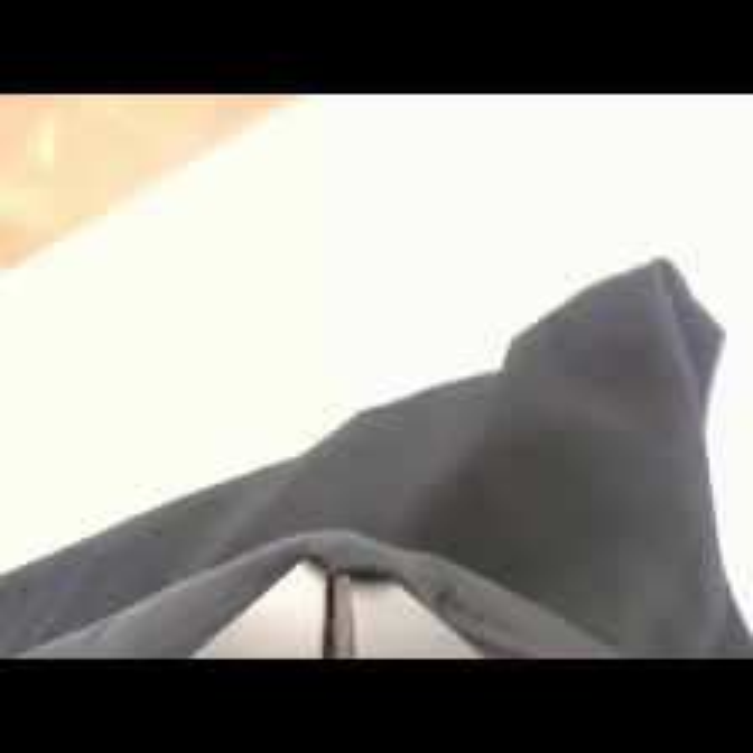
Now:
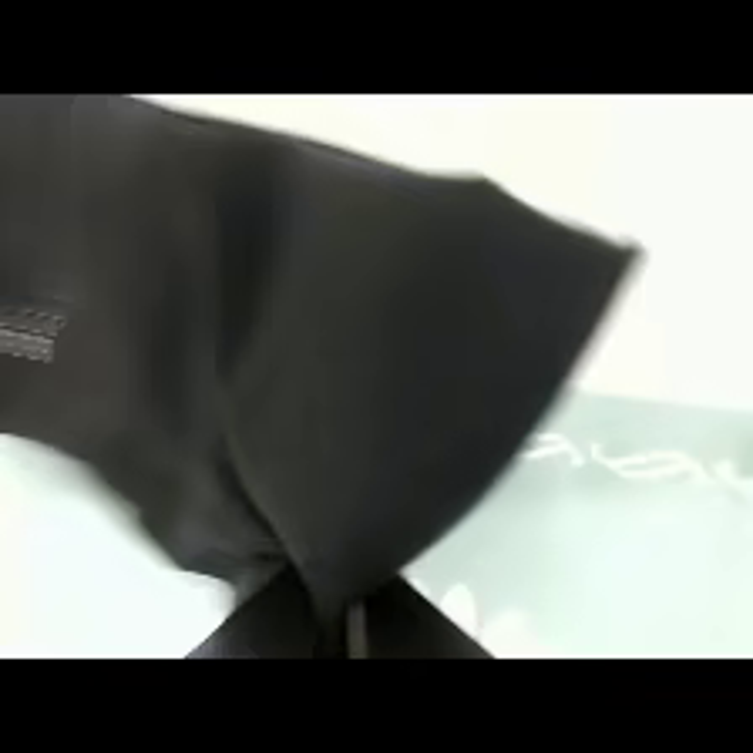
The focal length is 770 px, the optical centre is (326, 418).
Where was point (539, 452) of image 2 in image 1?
out of view
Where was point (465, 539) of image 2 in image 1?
out of view
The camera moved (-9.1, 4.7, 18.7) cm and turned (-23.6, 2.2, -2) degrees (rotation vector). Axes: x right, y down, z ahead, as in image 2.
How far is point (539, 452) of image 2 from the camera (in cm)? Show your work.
Same point in image 1: out of view, so can't triangulate
Estimated depth ≈ 24.2 cm
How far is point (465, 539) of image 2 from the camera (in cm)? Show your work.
Same point in image 1: out of view, so can't triangulate
Estimated depth ≈ 26.2 cm
